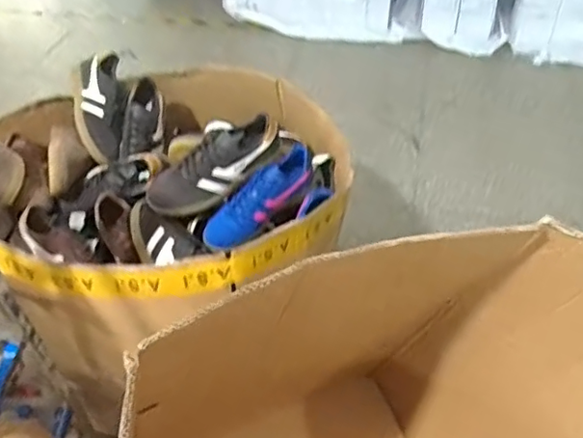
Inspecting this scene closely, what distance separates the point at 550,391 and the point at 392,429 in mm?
334

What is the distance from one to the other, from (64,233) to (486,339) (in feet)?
2.652

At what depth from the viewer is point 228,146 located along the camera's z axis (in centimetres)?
115.1

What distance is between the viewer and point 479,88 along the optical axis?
8.601 feet

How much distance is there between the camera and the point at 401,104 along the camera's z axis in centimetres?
251.1

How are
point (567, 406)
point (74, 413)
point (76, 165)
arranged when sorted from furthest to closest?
point (76, 165) > point (74, 413) > point (567, 406)

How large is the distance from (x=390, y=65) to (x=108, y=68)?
1788mm

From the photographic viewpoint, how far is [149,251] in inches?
44.48

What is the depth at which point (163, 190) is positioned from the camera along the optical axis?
1.168 meters

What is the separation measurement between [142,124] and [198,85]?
0.733 feet

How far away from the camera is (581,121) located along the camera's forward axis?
7.776ft

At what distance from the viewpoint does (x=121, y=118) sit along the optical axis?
1.335m

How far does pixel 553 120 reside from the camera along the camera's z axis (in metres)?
2.388

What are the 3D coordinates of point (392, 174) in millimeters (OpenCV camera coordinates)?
(375, -166, 2138)

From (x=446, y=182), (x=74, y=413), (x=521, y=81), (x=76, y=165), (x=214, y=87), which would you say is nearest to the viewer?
(x=74, y=413)

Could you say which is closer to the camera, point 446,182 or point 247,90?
point 247,90

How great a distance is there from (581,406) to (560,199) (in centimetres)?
139.6

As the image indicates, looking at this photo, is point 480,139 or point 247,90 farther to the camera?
point 480,139

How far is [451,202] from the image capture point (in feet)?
6.762

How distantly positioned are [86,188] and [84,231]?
94 mm

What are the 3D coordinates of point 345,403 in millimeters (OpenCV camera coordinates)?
(103, 354, 1105)

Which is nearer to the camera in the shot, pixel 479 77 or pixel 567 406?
pixel 567 406

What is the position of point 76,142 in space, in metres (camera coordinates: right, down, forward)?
(-0.499, -0.178, 1.338)
